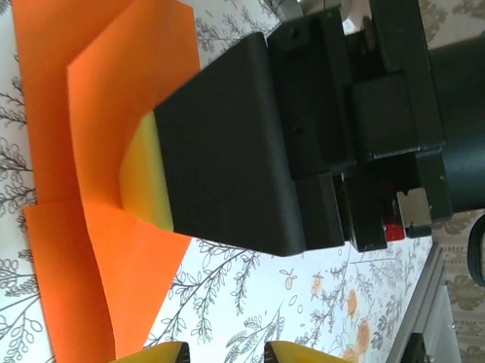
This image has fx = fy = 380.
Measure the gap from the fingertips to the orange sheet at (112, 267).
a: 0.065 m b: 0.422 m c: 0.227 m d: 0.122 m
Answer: a
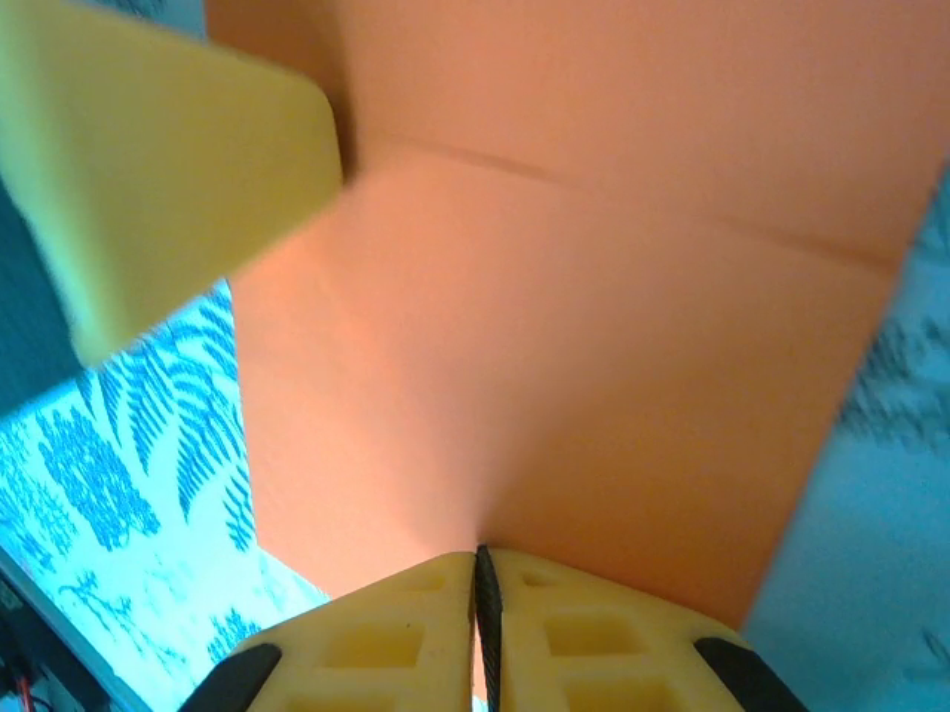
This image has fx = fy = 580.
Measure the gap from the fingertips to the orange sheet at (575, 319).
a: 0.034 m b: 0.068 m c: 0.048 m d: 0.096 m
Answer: c
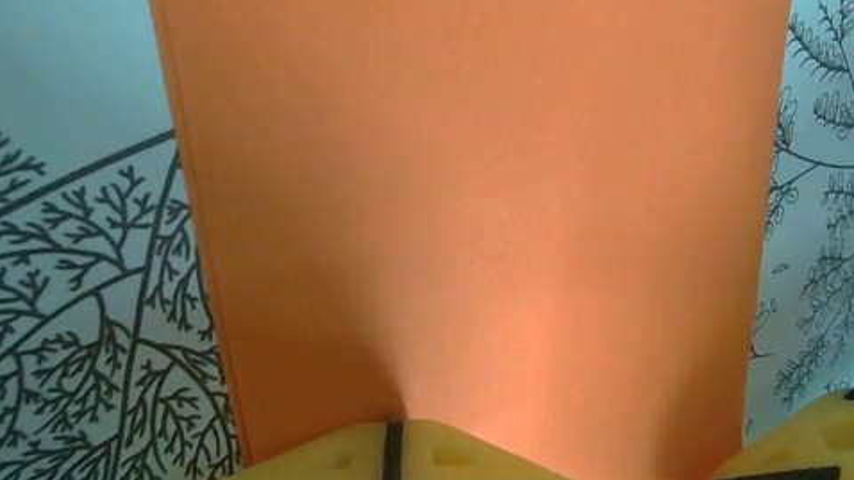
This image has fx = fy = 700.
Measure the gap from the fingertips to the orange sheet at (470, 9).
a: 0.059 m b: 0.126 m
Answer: a
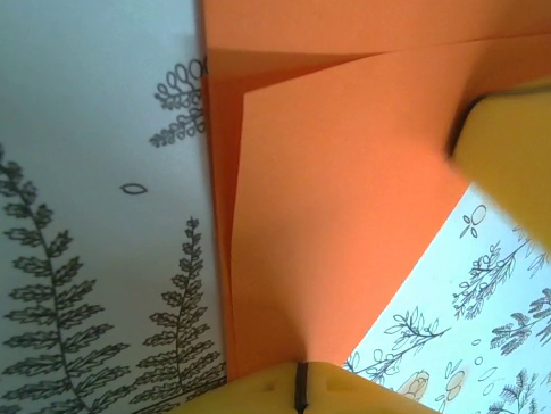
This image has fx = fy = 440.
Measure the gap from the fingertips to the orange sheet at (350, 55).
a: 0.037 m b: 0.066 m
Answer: b
